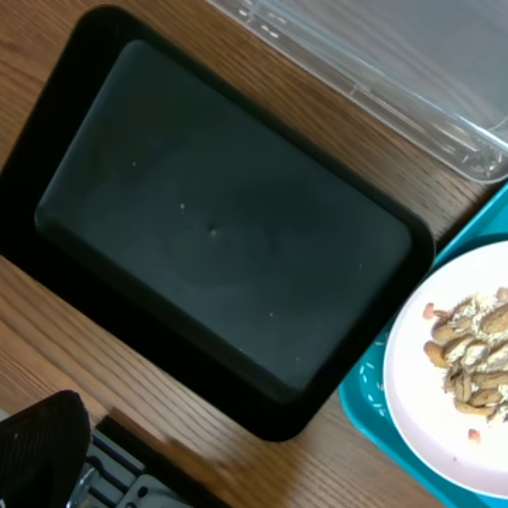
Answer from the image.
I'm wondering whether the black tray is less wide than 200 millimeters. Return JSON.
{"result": false}
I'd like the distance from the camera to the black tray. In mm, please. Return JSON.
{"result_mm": 337}
